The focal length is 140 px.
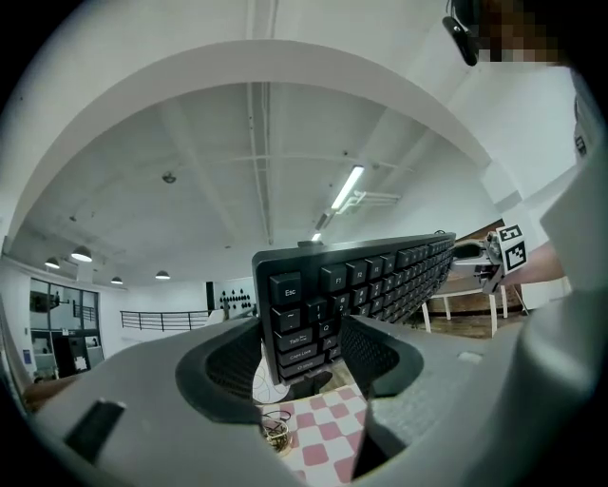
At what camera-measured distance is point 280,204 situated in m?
3.917

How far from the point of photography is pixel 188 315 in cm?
513.0

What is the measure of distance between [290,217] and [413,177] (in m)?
3.603

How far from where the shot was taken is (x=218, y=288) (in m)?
7.180

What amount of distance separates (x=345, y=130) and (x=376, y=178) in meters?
1.474

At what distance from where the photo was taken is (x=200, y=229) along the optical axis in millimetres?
4088

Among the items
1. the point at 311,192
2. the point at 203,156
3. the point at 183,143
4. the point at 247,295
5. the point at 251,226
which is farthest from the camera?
the point at 247,295

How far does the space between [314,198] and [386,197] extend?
5.974 ft

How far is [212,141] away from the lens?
1.873 metres

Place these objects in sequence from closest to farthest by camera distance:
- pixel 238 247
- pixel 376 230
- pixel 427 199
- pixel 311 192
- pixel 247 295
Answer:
pixel 427 199, pixel 311 192, pixel 376 230, pixel 238 247, pixel 247 295

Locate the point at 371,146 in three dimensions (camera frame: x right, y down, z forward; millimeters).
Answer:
(1299, -1842, 2292)

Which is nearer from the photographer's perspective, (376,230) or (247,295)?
(376,230)

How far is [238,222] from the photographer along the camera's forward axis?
4358 millimetres

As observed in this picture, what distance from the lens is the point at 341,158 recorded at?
2526 millimetres

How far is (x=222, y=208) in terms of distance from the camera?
3.496 meters

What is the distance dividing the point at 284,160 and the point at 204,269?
644.2 centimetres

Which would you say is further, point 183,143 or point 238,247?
point 238,247

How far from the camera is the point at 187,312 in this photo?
16.656 feet

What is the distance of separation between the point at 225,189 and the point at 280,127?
1.913 metres

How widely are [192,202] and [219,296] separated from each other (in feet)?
19.515

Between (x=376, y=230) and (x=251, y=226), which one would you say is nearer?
(x=376, y=230)

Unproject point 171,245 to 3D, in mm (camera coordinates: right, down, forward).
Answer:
(-4955, 79, 4309)

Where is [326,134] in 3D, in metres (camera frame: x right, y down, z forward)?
(0.388, -1.859, 2.098)
